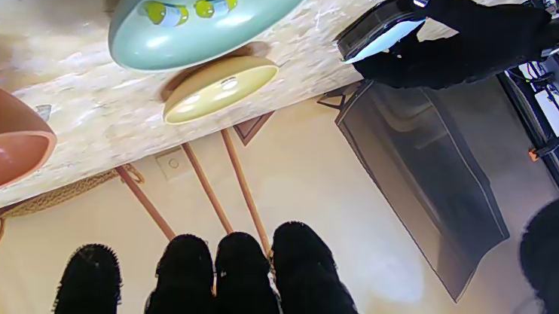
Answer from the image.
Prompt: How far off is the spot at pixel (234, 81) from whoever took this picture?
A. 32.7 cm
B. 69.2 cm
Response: A.

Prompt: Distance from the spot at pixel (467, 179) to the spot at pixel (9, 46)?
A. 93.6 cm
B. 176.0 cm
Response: A.

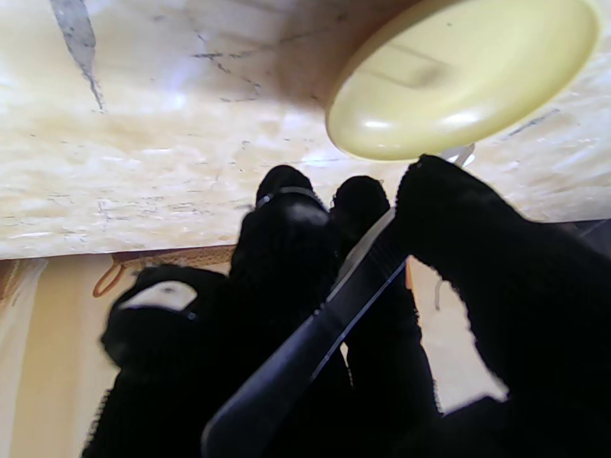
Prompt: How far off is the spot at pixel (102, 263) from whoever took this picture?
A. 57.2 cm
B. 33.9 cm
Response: B.

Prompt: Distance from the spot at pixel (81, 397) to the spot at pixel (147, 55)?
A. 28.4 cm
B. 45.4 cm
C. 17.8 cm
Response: A.

